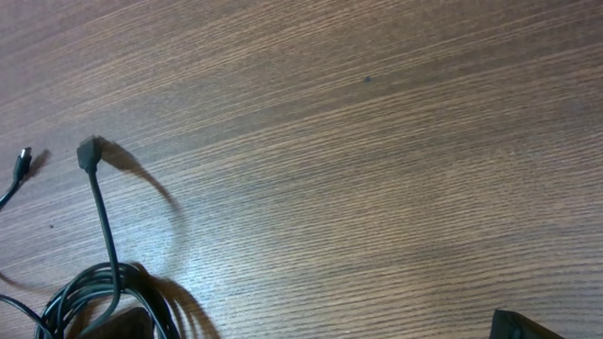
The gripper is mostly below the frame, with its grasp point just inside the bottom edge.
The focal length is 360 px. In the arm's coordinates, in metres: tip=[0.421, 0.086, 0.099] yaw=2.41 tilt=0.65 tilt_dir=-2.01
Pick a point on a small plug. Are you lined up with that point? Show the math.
Small plug: pixel (90, 148)
Where the gripper would land if lowered straight down: (368, 294)
Offset right in the image ≈ -0.201 m
Offset up in the image ≈ 0.098 m
Image right, in the arm's axes = (cos(yaw), sin(yaw)) = (cos(2.41), sin(2.41)) = (-0.744, 0.668)
Image up, in the arm's axes = (-sin(yaw), cos(yaw)) = (-0.668, -0.744)
Move = offset right × image right + offset up × image up = -0.201 × (-0.744, 0.668) + 0.098 × (-0.668, -0.744) = (0.084, -0.207) m
New position = tip + move = (0.421, 0.086) + (0.084, -0.207) = (0.505, -0.121) m
Distance to move = √(0.084² + (-0.207)²) = 0.223 m
Lined up (within 0.02 m)? 0.223 ≥ 0.02, so no
